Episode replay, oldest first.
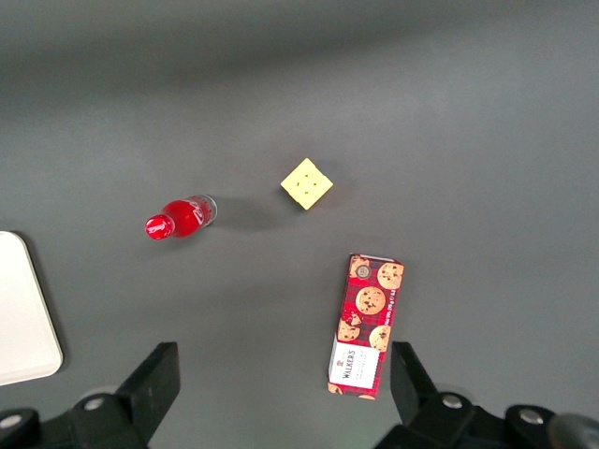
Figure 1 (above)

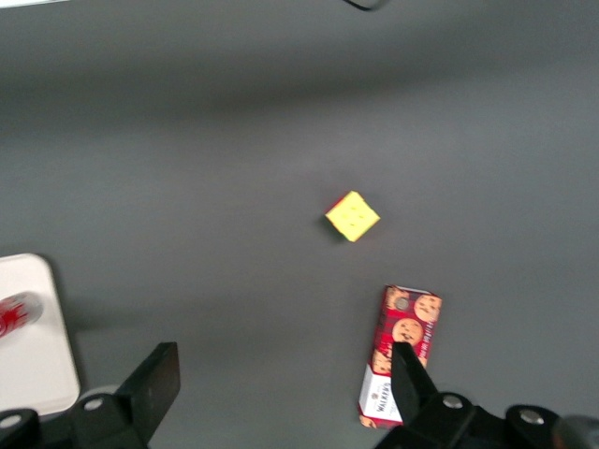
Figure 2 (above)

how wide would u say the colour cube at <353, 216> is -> 6.1 centimetres
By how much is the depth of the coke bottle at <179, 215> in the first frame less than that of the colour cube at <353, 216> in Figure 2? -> 8.6 centimetres
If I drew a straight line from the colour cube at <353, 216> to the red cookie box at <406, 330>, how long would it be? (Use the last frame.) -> 21.1 centimetres
